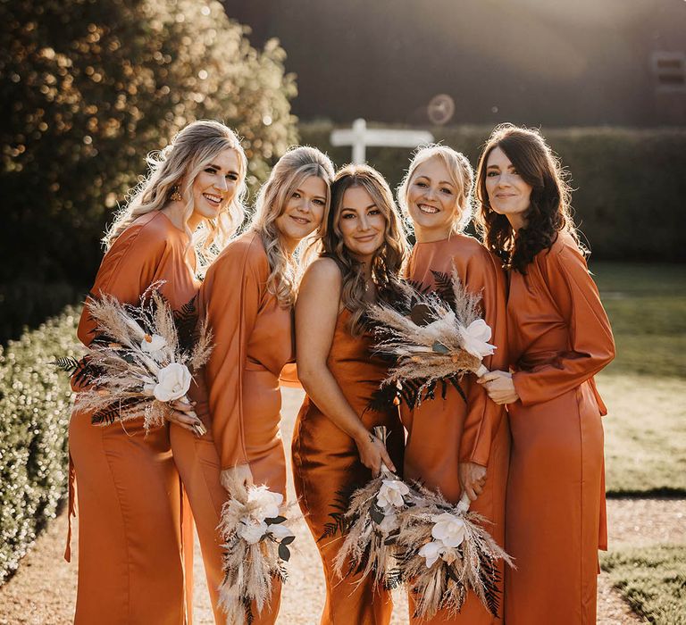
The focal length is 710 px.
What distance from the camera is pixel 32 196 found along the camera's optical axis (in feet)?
36.5

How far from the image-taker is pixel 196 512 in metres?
3.25

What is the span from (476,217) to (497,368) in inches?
38.6

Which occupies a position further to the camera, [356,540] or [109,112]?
[109,112]

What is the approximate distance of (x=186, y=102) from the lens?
36.5 ft

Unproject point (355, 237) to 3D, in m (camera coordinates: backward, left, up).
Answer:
(-3.65, -0.07, 0.38)

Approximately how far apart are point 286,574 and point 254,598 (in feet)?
0.59

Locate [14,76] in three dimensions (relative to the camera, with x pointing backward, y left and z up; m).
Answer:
(-9.75, 4.48, 3.22)

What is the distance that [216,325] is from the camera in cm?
328

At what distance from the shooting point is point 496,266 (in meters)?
3.56

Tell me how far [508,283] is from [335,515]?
1.44m

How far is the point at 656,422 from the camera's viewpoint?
28.8 ft

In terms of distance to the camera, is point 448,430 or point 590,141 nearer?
point 448,430

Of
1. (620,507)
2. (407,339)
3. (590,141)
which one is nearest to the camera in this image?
(407,339)

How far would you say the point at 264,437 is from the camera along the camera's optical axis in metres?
3.36

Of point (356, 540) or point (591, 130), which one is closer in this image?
point (356, 540)

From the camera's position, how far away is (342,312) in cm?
348

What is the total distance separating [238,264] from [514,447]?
5.15 feet

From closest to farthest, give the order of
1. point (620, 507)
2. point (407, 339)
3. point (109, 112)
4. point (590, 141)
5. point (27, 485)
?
point (407, 339), point (27, 485), point (620, 507), point (109, 112), point (590, 141)

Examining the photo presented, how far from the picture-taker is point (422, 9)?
102 feet

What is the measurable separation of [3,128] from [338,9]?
2328cm

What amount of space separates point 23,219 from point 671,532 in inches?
410

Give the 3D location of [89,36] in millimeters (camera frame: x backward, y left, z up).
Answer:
(-10305, 3653, 3988)
